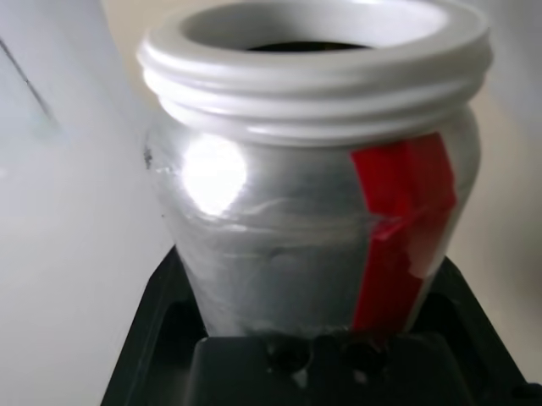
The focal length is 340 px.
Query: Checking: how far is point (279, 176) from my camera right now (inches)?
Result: 2 in
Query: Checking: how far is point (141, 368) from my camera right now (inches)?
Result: 3 in
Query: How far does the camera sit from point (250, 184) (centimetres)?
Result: 6 cm
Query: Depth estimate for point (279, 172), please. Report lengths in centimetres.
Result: 6 cm
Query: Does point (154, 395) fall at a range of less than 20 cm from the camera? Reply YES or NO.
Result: YES
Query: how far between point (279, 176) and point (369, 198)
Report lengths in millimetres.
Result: 17 mm
